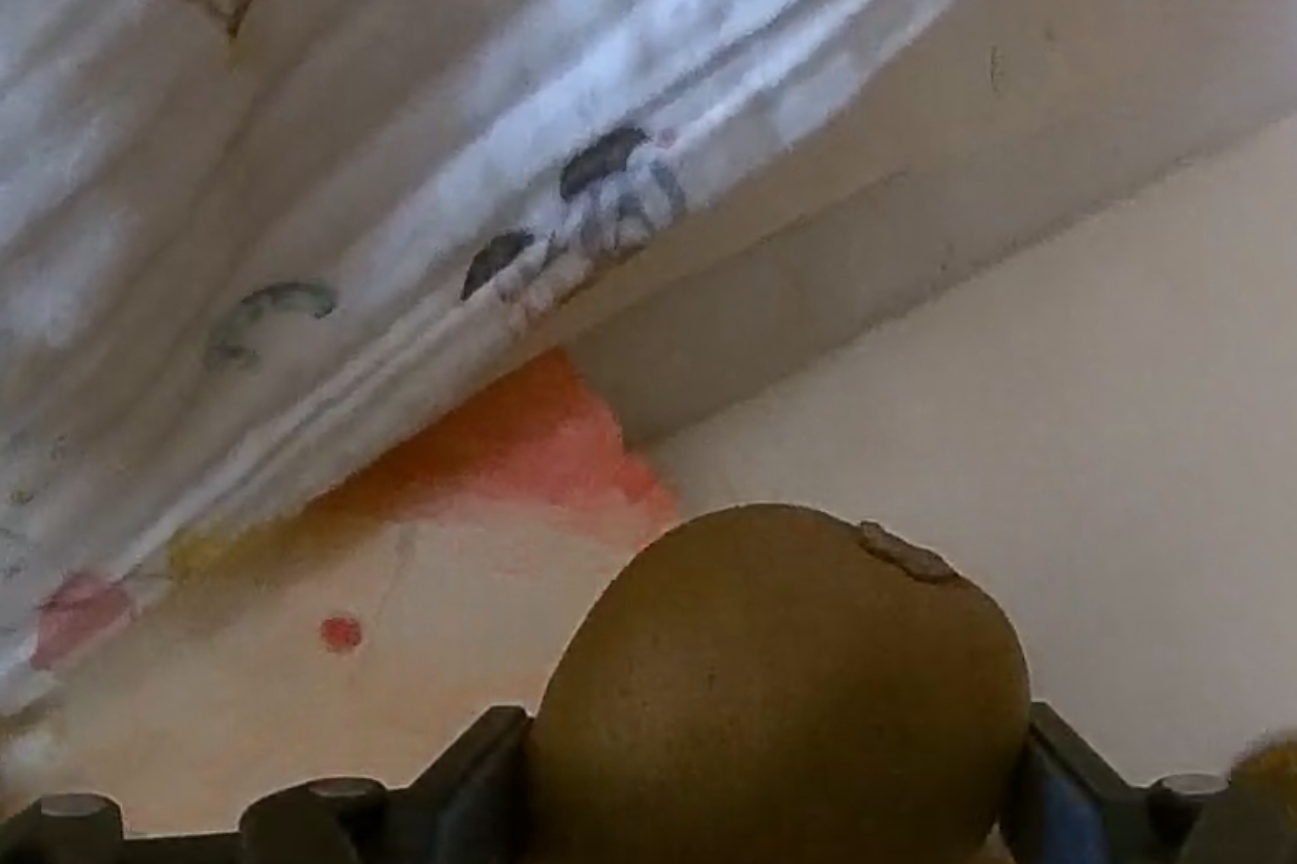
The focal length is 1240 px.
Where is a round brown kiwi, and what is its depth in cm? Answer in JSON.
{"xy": [777, 732], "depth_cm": 11.5}
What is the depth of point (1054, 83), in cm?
22.9
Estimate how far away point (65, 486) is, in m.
0.153
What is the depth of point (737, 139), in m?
0.173
